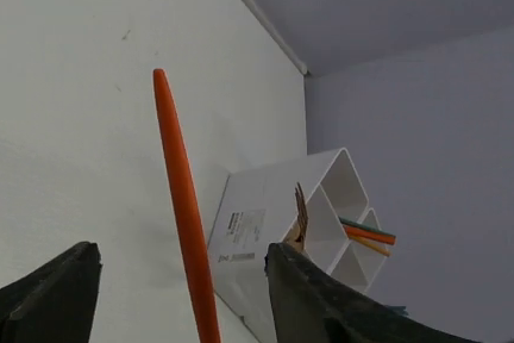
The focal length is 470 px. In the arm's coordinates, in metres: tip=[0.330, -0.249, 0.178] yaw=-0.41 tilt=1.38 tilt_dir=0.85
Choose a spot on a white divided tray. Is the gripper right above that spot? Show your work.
White divided tray: pixel (257, 214)
Going straight down, the gripper lands at: (182, 253)
Offset right in the image ≈ 0.287 m
Offset up in the image ≈ 0.102 m
Image right, in the arm's axes = (cos(yaw), sin(yaw)) = (cos(-0.41), sin(-0.41)) = (0.917, -0.399)
Image up, in the arm's axes = (-sin(yaw), cos(yaw)) = (0.399, 0.917)
Move = offset right · image right + offset up · image up = 0.287 · (0.917, -0.399) + 0.102 · (0.399, 0.917) = (0.304, -0.021) m
Goal = tip + move = (0.330, -0.249) + (0.304, -0.021) = (0.634, -0.270) m
Length of the move = √(0.304² + (-0.021)²) = 0.305 m
Lined up (within 0.02 m)? 0.305 ≥ 0.02, so no
